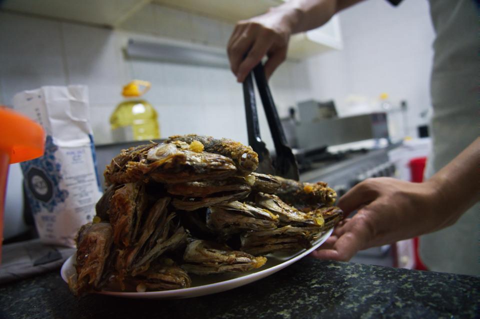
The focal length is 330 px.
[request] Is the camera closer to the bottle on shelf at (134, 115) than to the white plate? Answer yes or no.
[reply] No.
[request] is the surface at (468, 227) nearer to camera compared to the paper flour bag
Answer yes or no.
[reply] No.
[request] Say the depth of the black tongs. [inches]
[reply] 21.8
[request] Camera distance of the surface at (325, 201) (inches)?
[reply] 17.8
